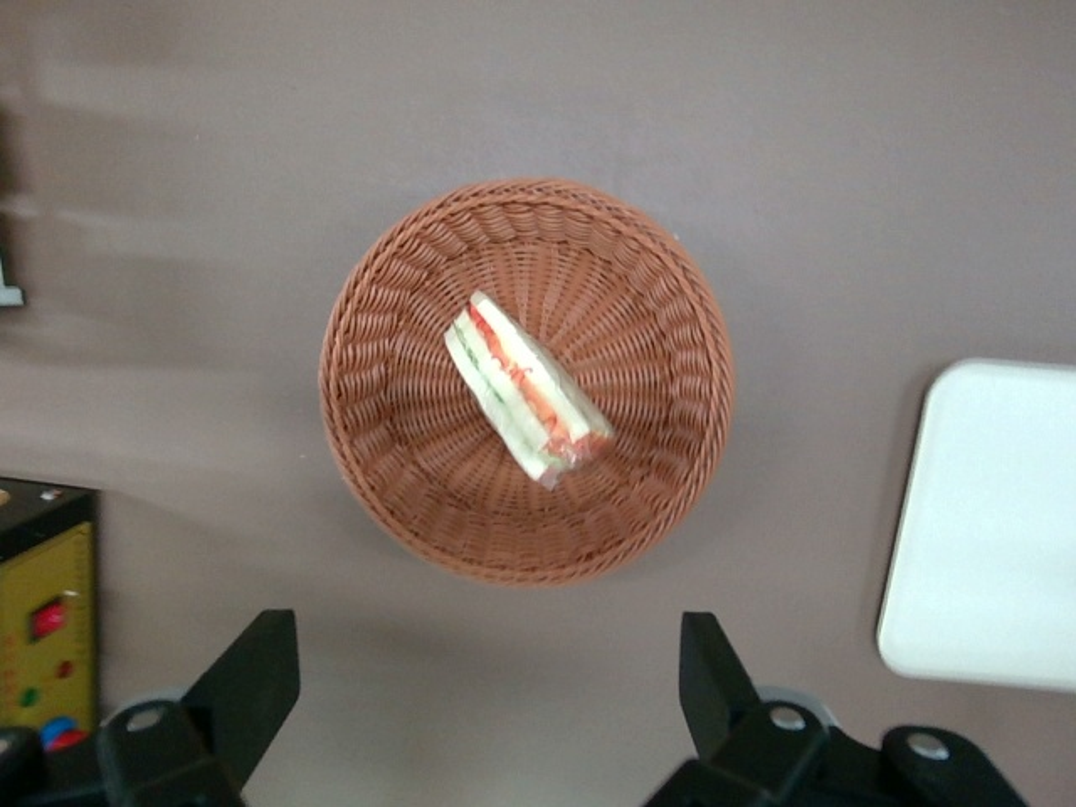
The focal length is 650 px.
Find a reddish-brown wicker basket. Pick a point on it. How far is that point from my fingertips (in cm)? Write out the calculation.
Where the fingertips would meet: at (494, 621), depth ≈ 16.3 cm
Reddish-brown wicker basket: at (596, 281), depth ≈ 48.2 cm
Forward = object depth − fingertip depth = 48.2 − 16.3 = 31.9 cm
Right of the fingertips ≈ 5.1 cm
Down from the fingertips ≈ -14.9 cm
Distance = √(forward² + right² + down²) = √(31.9² + 5.1² + (-14.9)²) = 35.6 cm
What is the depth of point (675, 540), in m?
0.537
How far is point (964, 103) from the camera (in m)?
0.468
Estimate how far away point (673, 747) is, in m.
0.575
